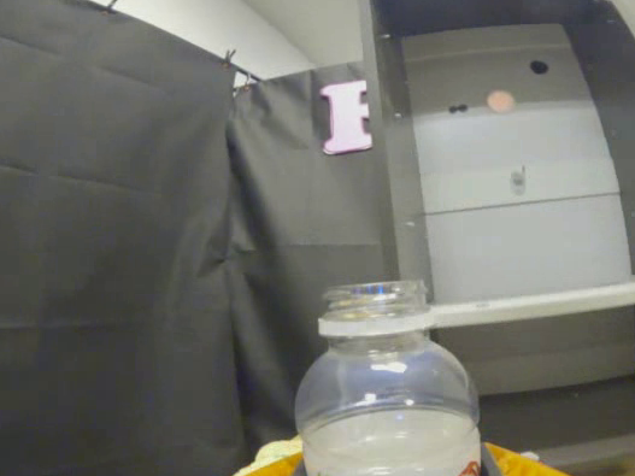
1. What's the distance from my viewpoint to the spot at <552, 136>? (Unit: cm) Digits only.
57.2
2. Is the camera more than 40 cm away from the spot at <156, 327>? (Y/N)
Y
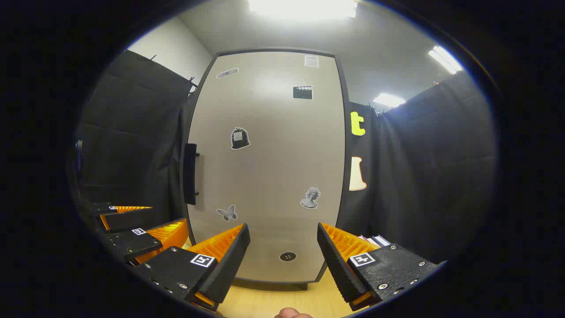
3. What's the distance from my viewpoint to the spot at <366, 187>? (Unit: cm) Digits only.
71.0
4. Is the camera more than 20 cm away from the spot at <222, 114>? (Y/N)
Y
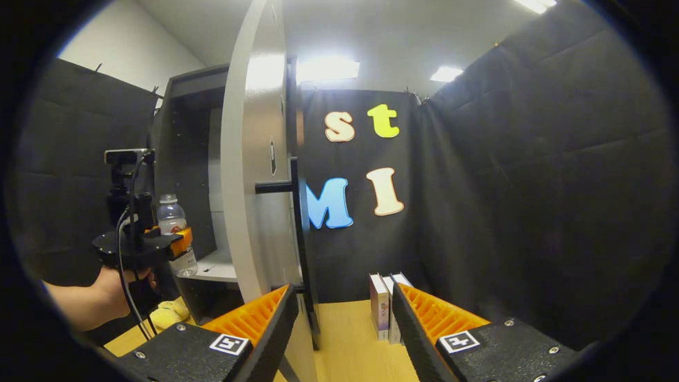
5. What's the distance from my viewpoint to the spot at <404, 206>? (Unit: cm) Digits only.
88.4
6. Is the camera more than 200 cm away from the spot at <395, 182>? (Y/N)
N
